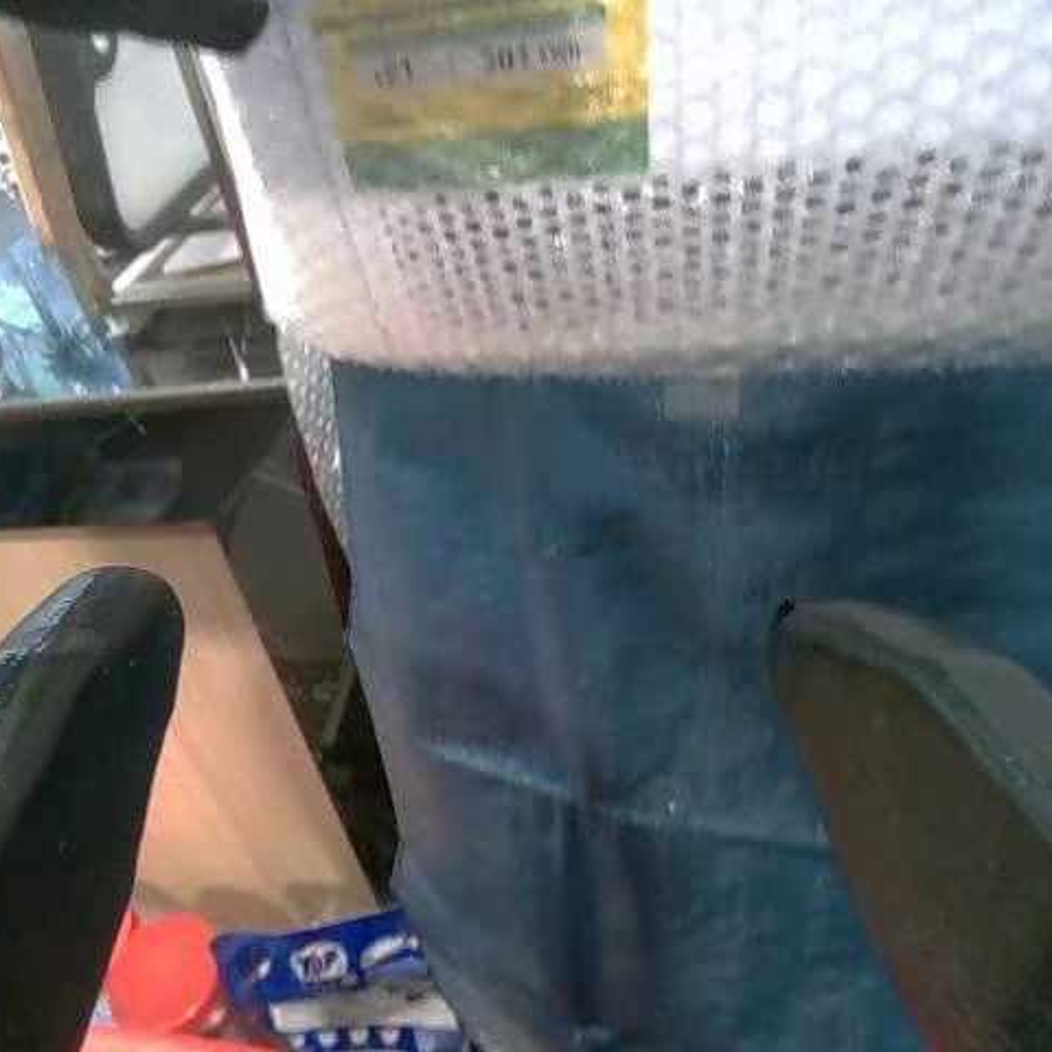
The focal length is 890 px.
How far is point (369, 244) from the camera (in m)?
0.269
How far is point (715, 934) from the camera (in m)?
0.390
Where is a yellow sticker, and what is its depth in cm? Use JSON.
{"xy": [472, 88], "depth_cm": 22.4}
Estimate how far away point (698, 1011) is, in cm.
42.2
